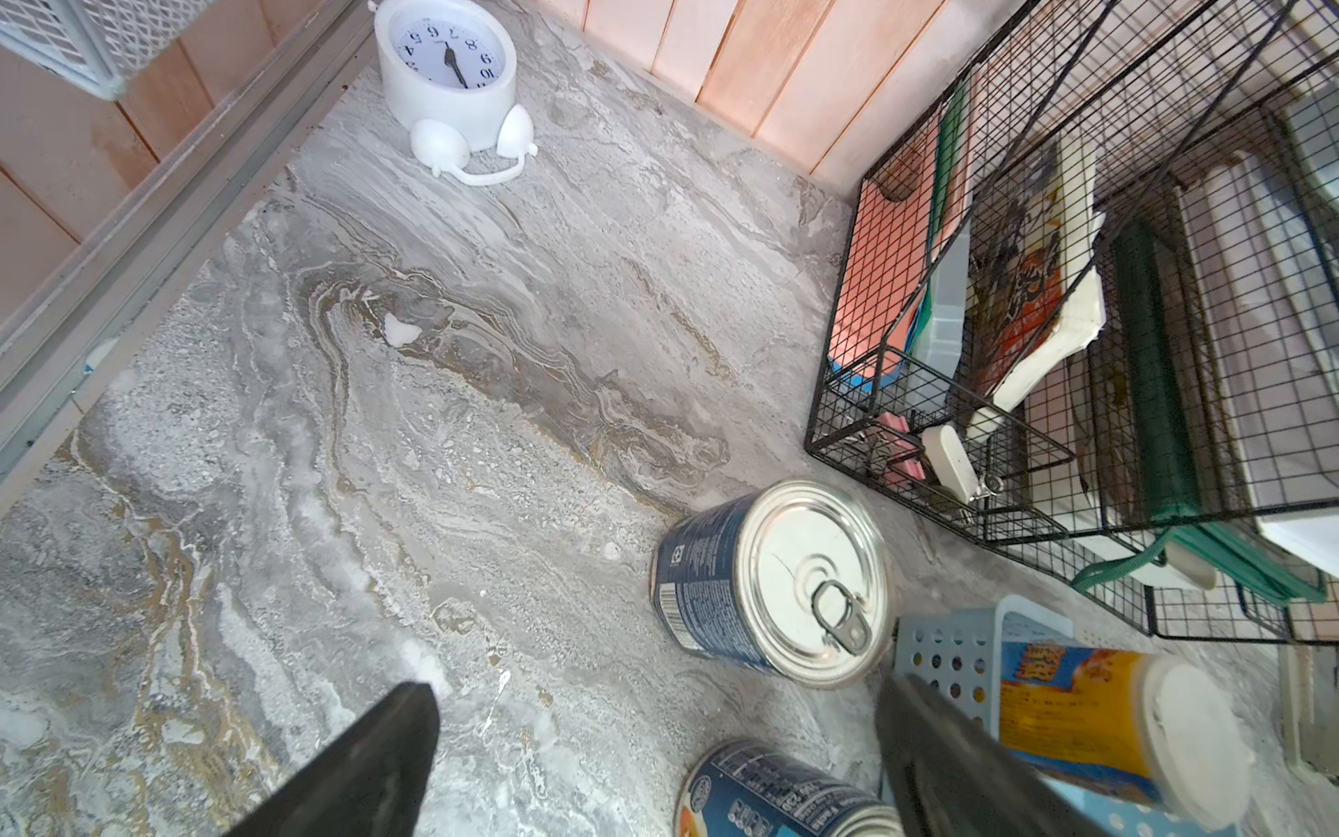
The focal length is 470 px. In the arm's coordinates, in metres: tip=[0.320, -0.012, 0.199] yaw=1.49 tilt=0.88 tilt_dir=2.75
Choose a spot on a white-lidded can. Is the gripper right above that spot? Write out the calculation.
White-lidded can: pixel (774, 570)
Where the gripper would land: (539, 641)
Offset right in the image ≈ 0.085 m
Offset up in the image ≈ 0.030 m
Image right, in the arm's axes = (cos(yaw), sin(yaw)) = (cos(1.49), sin(1.49)) = (0.081, 0.997)
Image up, in the arm's axes = (-sin(yaw), cos(yaw)) = (-0.997, 0.081)
Move = offset right * image right + offset up * image up = 0.085 * (0.081, 0.997) + 0.030 * (-0.997, 0.081) = (-0.023, 0.087) m
New position = tip + move = (0.320, -0.012) + (-0.023, 0.087) = (0.297, 0.075) m
Length of the move = sqrt((-0.023)^2 + 0.087^2) = 0.090 m
Lined up (within 0.02 m)? 0.090 >= 0.02, so no
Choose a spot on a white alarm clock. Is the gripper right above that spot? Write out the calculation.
White alarm clock: pixel (443, 44)
Where the gripper would land: (539, 641)
Offset right in the image ≈ -0.098 m
Offset up in the image ≈ 0.352 m
Image right, in the arm's axes = (cos(yaw), sin(yaw)) = (cos(1.49), sin(1.49)) = (0.081, 0.997)
Image up, in the arm's axes = (-sin(yaw), cos(yaw)) = (-0.997, 0.081)
Move = offset right * image right + offset up * image up = -0.098 * (0.081, 0.997) + 0.352 * (-0.997, 0.081) = (-0.359, -0.069) m
New position = tip + move = (0.320, -0.012) + (-0.359, -0.069) = (-0.039, -0.081) m
Length of the move = sqrt((-0.359)^2 + (-0.069)^2) = 0.366 m
Lined up (within 0.02 m)? 0.366 >= 0.02, so no
